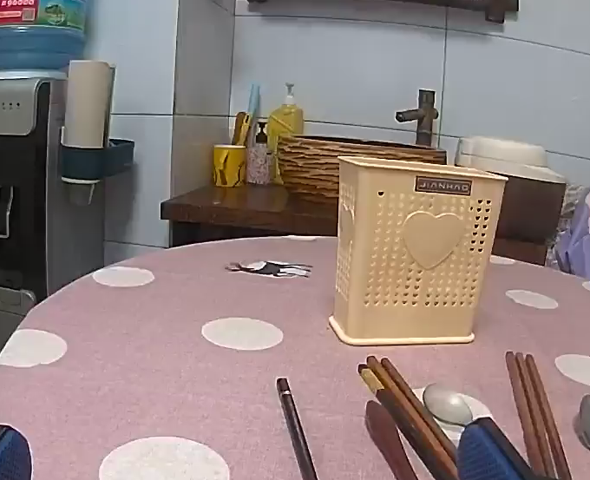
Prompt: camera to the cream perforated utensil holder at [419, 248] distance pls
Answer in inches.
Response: The depth is 17.4in.

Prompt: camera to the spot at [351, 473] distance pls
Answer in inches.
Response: The depth is 10.9in.

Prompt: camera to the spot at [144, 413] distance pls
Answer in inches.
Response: The depth is 12.5in.

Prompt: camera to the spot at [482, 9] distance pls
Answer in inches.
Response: The depth is 51.2in.

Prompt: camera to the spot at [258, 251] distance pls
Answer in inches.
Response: The depth is 29.3in.

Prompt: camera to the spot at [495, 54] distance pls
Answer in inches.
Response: The depth is 52.9in.

